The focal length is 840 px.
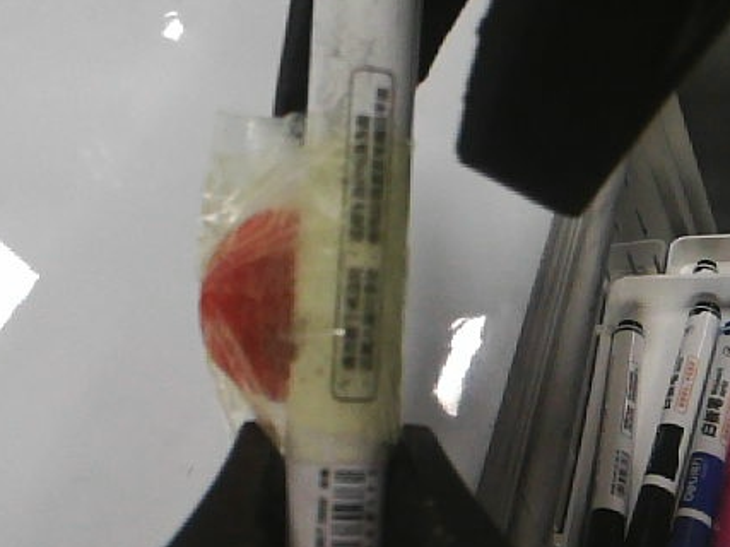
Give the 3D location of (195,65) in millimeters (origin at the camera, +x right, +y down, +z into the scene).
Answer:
(-57, -70, 279)

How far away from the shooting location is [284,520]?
97 millimetres

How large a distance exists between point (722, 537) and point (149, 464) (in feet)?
0.842

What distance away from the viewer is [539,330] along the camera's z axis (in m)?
0.253

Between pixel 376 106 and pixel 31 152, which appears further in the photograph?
pixel 31 152

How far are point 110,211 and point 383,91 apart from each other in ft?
0.519

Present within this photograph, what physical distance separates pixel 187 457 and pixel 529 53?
140 millimetres

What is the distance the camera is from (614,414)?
41.1 cm

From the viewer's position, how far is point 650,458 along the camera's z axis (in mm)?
387

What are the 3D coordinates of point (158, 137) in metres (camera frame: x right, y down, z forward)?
(-0.064, -0.042, 0.257)

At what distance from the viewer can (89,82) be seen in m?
0.263

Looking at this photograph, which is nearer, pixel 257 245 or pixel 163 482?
pixel 257 245

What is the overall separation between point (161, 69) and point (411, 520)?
0.219 metres

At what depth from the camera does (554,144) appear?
0.109 meters

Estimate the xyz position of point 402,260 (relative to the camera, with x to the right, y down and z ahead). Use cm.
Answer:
(0.5, -0.2, 10.3)

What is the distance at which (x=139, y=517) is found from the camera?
7.65 inches

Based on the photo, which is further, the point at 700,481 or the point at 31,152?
the point at 700,481

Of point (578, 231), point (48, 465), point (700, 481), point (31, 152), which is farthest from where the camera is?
point (700, 481)

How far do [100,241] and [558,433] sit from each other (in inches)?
5.35

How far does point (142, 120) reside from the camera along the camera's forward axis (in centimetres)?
26.0

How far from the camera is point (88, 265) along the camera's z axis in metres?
0.227

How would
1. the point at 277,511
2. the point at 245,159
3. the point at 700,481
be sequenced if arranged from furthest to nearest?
1. the point at 700,481
2. the point at 245,159
3. the point at 277,511

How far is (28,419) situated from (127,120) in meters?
0.101
